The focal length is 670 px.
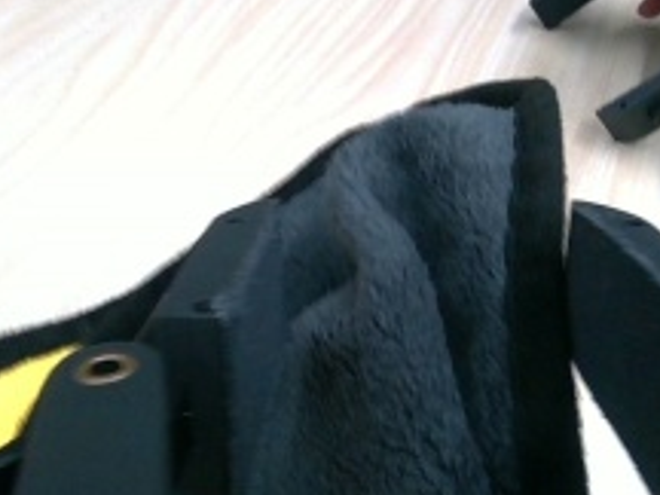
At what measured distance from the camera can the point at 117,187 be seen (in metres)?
0.256

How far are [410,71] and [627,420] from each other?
258mm

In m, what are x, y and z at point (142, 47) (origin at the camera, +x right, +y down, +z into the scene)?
(-0.089, -0.095, 0.315)

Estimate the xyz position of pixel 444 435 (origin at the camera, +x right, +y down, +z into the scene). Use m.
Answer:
(0.015, 0.025, 0.089)

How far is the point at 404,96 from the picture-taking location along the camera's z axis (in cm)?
30.4

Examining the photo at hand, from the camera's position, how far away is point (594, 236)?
9.0 centimetres

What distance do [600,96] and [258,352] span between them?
28.3cm

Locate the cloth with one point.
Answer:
(423, 343)

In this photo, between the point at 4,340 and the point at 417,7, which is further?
the point at 417,7

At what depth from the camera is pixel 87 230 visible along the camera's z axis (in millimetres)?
243

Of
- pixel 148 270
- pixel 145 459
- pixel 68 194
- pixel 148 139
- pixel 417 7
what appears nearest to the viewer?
pixel 145 459

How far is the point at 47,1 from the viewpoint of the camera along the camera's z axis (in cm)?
33.5

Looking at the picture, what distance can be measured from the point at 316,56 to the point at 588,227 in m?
0.250

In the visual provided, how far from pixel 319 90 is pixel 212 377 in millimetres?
245

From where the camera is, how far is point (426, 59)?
0.323 metres

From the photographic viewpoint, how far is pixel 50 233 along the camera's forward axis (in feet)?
0.791

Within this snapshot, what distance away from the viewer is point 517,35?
0.342 m

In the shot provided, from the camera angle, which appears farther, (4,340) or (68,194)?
(68,194)
